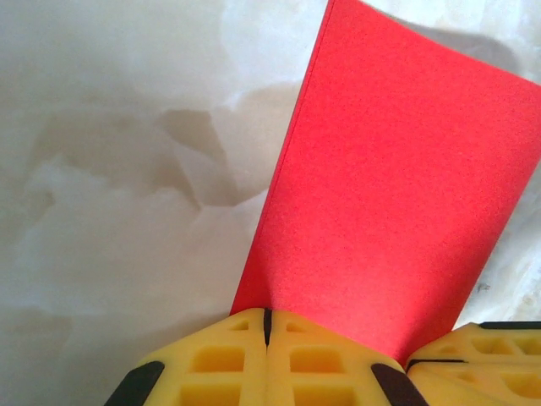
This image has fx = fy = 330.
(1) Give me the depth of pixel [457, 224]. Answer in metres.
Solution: About 0.127m from the camera.
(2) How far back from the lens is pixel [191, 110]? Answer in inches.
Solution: That's 2.5in.
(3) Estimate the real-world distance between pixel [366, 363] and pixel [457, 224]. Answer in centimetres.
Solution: That's roughly 8.7cm.
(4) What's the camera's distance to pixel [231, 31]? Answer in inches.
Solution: Close to 2.4in.
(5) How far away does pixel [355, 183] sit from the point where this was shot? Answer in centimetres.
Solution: Around 9.1cm.
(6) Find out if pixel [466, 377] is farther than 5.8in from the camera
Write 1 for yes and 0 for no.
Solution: 0
